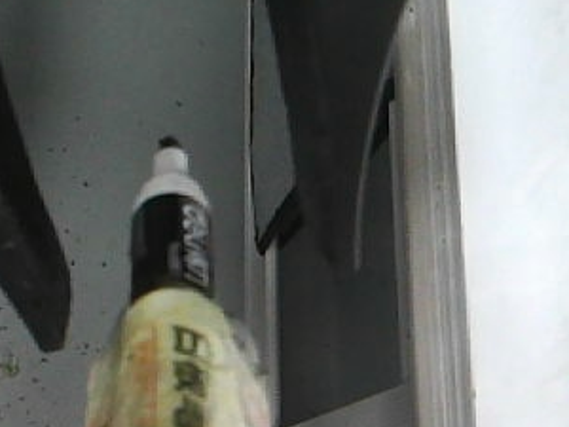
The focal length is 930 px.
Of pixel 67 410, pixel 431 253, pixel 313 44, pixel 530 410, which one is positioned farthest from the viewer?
pixel 67 410

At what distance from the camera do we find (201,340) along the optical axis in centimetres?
12.8

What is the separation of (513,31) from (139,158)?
0.891 m

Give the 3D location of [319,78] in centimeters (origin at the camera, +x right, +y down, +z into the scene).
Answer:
(0.5, -2.1, 14.6)

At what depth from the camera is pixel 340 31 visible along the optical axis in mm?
141

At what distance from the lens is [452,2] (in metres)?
0.342

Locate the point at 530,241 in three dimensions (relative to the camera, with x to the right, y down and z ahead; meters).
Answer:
(0.075, 0.009, 0.301)

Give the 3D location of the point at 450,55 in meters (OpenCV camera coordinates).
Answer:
(0.057, -0.054, 0.336)

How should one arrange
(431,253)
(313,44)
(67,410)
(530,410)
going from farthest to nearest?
(67,410) → (431,253) → (530,410) → (313,44)

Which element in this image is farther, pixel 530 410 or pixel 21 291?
pixel 530 410

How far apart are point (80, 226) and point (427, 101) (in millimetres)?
852

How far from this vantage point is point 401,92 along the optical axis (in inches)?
13.40

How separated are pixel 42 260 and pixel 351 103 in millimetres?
57

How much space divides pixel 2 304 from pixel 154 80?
0.359 metres

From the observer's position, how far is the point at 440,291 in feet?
1.024

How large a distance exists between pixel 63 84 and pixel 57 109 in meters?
0.037

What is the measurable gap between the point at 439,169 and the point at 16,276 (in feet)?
0.654

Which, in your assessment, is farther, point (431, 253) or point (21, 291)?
point (431, 253)

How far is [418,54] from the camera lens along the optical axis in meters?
0.340

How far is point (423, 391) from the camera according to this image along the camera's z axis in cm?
30.4

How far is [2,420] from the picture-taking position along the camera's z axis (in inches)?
40.23

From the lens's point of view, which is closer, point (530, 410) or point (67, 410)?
point (530, 410)

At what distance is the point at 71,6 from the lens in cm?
123.0
